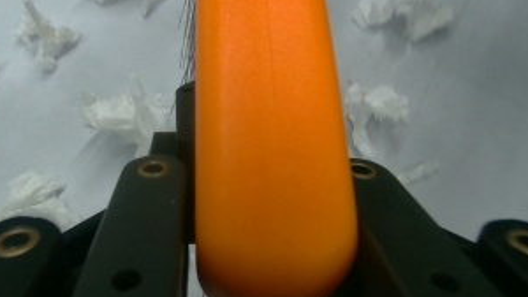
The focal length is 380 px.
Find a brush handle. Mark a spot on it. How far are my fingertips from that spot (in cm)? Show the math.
Where the fingertips would meet: at (226, 132), depth ~ 10.8 cm
Brush handle: at (275, 195), depth ~ 6.8 cm
Forward = object depth - fingertip depth = 6.8 - 10.8 = -4.0 cm
Right of the fingertips ~ 0.7 cm
Down from the fingertips ~ 1.3 cm
Distance = sqrt(forward**2 + right**2 + down**2) = sqrt((-4.0)**2 + 0.7**2 + 1.3**2) = 4.3 cm
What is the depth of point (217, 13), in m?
0.08
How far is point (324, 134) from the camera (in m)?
0.07
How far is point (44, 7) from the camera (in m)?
0.26
